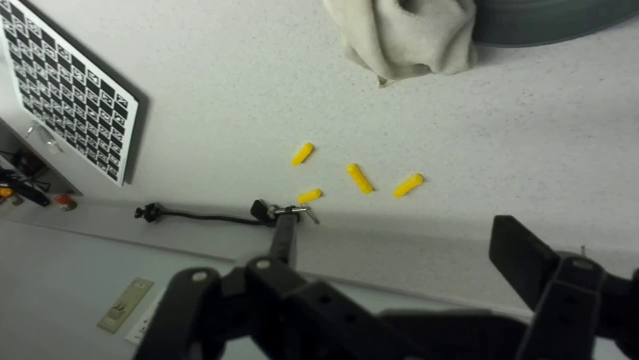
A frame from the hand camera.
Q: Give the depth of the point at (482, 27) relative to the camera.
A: ~31.0 cm.
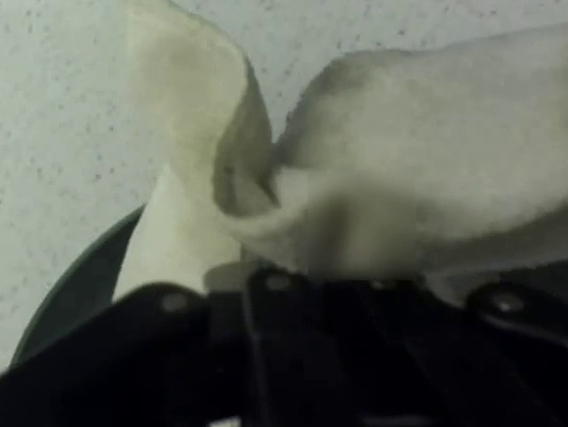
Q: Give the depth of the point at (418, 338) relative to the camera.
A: ~11.1 cm.
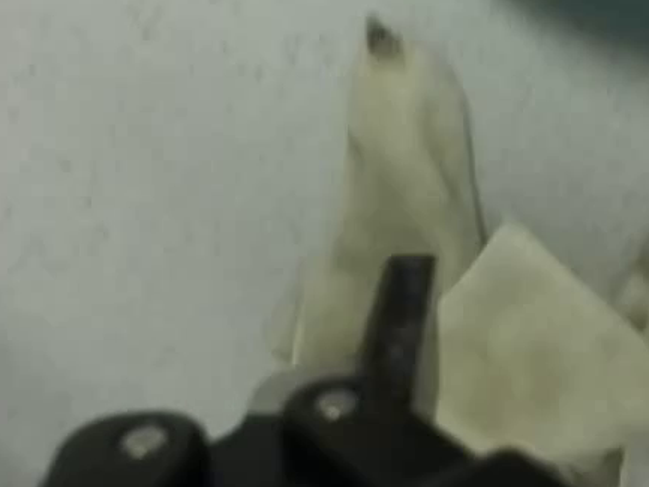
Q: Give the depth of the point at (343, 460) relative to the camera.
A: ~10.9 cm.
